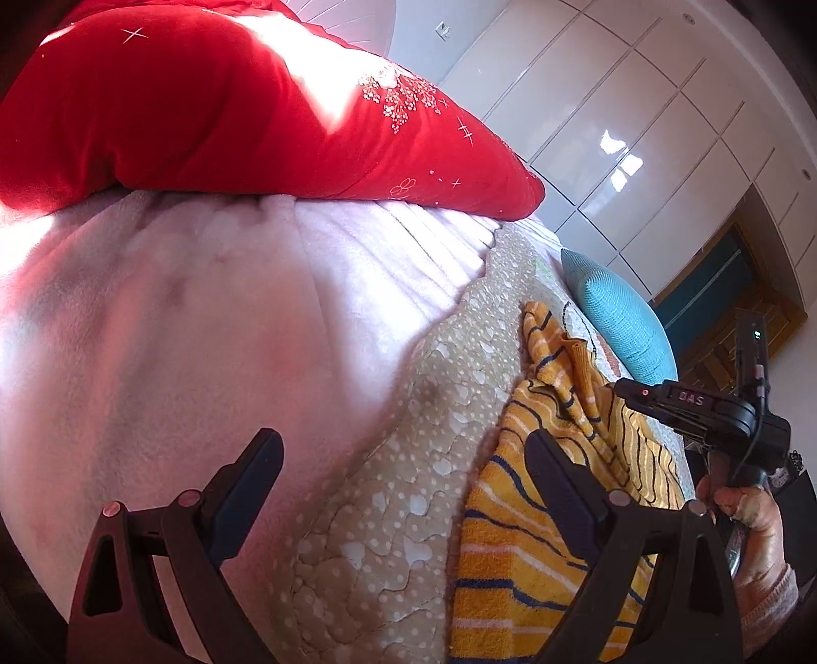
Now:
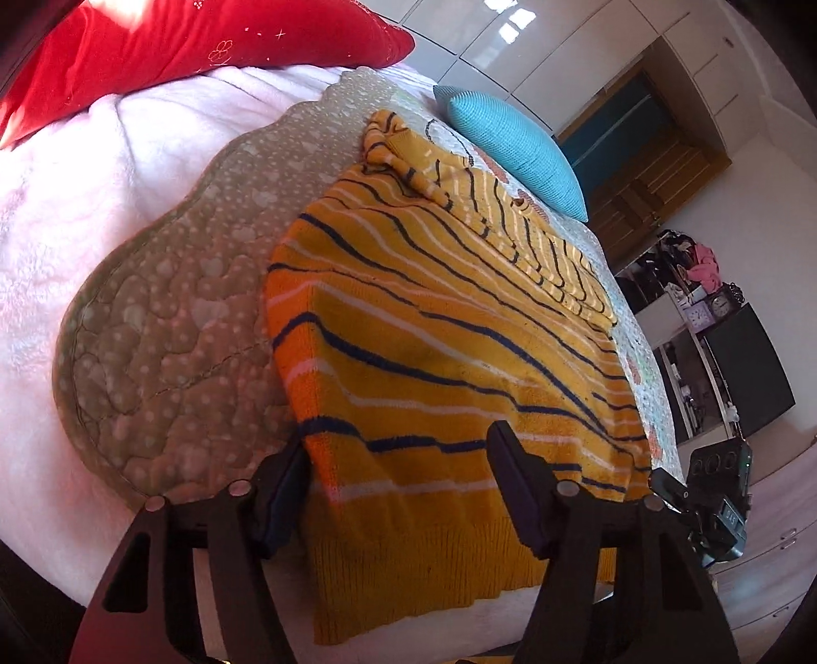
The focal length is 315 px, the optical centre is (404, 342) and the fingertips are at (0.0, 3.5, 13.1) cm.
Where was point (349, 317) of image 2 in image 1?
[528, 575]
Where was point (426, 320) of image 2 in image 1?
[569, 569]
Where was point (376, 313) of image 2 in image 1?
[544, 570]
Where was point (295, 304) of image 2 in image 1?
[496, 565]
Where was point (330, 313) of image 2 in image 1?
[518, 572]
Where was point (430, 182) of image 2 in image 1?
[584, 414]
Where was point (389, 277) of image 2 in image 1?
[546, 520]
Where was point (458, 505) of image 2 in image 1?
out of view
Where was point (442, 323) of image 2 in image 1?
[578, 571]
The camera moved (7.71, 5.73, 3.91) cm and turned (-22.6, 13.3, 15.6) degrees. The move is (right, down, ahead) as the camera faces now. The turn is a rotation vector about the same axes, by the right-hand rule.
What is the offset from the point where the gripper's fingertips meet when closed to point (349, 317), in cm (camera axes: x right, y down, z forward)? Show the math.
In image 1: (528, 575)
Lens distortion: too large to triangulate
Depth ≈ 13.5 cm
Right of the camera = (x − centre x) × depth ÷ focal length = (349 − 404) × 13.5 ÷ 315 = -2.4 cm
Down from the camera = (y − centre y) × depth ÷ focal length = (317 − 342) × 13.5 ÷ 315 = -1.1 cm
From the fingertips = (right, down, depth) − fingertips = (-2.4, -1.1, 13.5) − (0.0, 3.5, 13.1) = (-2.4, -4.6, 0.4) cm
Would the fingertips close on that exact spot? no
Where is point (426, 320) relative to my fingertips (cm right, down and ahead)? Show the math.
In image 1: (569, 569)
Lens distortion: too large to triangulate
Depth ≈ 16.3 cm
Right of the camera = (x − centre x) × depth ÷ focal length = (426 − 404) × 16.3 ÷ 315 = 1.1 cm
Down from the camera = (y − centre y) × depth ÷ focal length = (320 − 342) × 16.3 ÷ 315 = -1.1 cm
From the fingertips = (right, down, depth) − fingertips = (1.1, -1.1, 16.3) − (0.0, 3.5, 13.1) = (1.1, -4.6, 3.2) cm
Would the fingertips close on that exact spot? no
